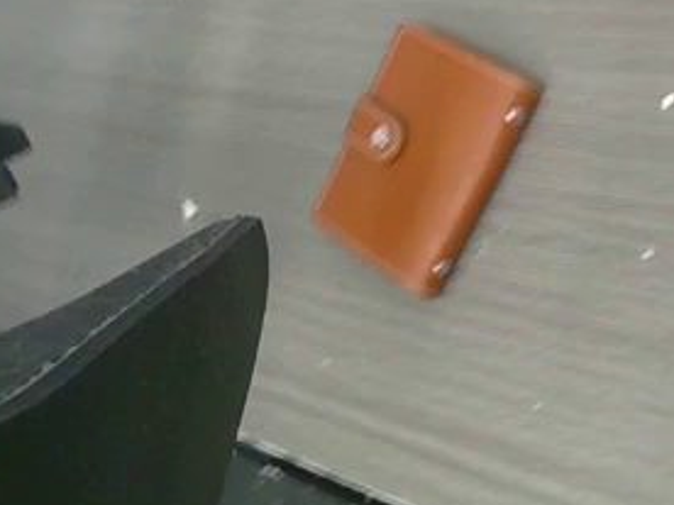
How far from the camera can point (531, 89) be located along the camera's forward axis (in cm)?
43.3

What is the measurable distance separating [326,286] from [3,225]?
260 mm

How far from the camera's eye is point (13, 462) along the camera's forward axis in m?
0.09

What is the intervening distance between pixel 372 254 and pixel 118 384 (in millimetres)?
365

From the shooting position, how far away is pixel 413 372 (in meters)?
0.47

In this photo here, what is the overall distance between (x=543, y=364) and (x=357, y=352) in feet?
0.32

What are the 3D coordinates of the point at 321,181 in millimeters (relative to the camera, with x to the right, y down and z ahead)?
(-6, -34, 518)

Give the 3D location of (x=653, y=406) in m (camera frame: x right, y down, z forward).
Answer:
(0.120, 0.059, 0.393)

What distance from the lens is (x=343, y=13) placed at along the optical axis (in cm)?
52.2

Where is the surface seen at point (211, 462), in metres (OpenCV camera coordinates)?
(-0.014, 0.025, 0.137)

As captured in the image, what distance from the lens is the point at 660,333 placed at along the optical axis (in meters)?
0.39

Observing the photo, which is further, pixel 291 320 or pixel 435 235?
pixel 291 320

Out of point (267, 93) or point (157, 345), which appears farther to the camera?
point (267, 93)

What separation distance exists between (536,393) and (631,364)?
0.04 metres

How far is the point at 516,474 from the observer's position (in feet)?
1.41

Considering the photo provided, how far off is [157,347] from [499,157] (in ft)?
1.11

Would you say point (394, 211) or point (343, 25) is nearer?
point (394, 211)

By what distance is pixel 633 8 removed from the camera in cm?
41.6

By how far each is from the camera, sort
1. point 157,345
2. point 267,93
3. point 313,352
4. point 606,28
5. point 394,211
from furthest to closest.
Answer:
point 267,93 → point 313,352 → point 394,211 → point 606,28 → point 157,345

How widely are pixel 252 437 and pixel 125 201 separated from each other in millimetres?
161

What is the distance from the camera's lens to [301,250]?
1.708 ft

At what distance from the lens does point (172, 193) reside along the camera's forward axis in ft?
1.92

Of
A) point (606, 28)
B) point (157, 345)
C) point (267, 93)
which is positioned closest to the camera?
point (157, 345)
